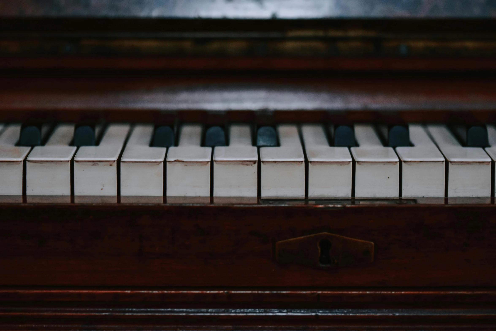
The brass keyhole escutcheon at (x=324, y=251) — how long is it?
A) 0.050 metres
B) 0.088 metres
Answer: A
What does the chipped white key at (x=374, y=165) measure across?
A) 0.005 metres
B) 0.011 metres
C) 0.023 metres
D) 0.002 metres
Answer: C
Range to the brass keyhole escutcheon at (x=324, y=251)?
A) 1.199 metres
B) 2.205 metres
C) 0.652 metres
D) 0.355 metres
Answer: D
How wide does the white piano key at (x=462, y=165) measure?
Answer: 0.022 metres.
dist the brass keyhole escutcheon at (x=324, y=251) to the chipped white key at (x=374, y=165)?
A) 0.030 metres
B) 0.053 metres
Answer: B
